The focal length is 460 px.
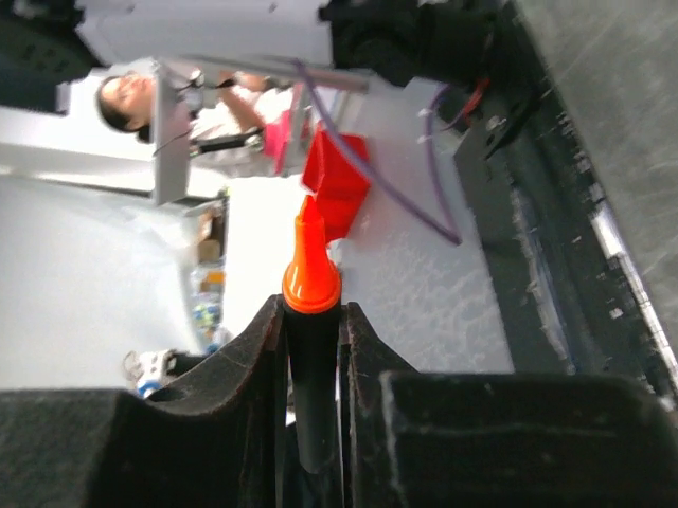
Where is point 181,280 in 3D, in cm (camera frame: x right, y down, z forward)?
(-102.1, 17.5, 297.3)

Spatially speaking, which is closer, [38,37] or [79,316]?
[38,37]

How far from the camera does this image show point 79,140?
312.6 centimetres

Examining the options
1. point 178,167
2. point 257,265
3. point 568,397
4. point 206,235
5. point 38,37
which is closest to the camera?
point 568,397

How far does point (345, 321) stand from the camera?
4.59 inches

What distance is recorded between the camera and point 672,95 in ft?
0.78

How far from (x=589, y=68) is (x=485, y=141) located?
4.11 inches

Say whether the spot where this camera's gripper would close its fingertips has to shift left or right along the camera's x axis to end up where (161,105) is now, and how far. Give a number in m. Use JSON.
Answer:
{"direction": "left", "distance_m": 0.346}

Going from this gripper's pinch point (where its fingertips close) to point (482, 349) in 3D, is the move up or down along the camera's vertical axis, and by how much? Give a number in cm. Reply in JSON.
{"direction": "down", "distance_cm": 6.0}

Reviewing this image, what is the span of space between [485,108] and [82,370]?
2.75 m

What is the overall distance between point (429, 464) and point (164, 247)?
10.794 feet

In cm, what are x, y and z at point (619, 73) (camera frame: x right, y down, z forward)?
(16.7, -10.8, 27.2)

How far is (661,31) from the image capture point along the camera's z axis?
24.7 cm

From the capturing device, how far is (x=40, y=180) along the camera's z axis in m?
3.18

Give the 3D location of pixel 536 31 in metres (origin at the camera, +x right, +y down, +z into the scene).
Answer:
(0.152, -0.171, 0.350)

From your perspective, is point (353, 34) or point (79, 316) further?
point (79, 316)

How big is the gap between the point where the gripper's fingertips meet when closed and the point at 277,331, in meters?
0.04

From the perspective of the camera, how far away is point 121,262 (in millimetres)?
2970

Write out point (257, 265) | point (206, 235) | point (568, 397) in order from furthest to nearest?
point (206, 235)
point (257, 265)
point (568, 397)

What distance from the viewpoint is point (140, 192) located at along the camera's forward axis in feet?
11.02

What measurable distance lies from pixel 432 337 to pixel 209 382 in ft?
1.34

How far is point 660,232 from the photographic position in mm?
239

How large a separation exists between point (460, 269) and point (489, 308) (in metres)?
0.06

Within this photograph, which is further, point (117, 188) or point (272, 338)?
point (117, 188)

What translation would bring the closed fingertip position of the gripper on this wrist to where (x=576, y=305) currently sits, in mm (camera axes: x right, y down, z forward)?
(155, 14, 137)

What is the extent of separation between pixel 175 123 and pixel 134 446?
40.40 inches

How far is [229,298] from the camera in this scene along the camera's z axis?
2512 millimetres
